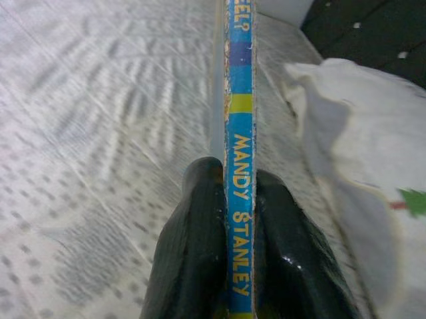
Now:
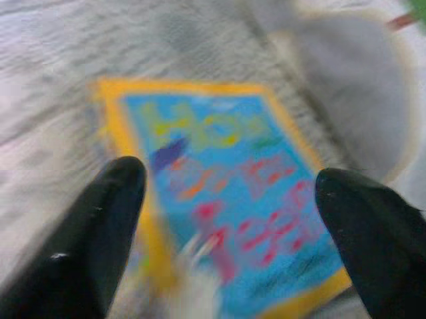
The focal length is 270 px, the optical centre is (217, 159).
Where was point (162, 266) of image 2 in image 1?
out of view
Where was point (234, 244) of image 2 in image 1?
out of view
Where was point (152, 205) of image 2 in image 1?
hidden
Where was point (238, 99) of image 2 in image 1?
hidden
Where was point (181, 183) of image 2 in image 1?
hidden
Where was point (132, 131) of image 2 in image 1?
hidden
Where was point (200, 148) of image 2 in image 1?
hidden
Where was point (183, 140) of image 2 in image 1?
hidden
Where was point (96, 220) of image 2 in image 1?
on the gripper
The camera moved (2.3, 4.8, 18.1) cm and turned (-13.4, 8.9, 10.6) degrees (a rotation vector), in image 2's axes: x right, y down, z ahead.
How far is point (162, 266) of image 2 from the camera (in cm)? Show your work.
Same point in image 1: out of view, so can't triangulate
Depth ≈ 13.3 cm
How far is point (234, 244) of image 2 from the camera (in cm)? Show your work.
Same point in image 1: out of view, so can't triangulate
Depth ≈ 15.2 cm
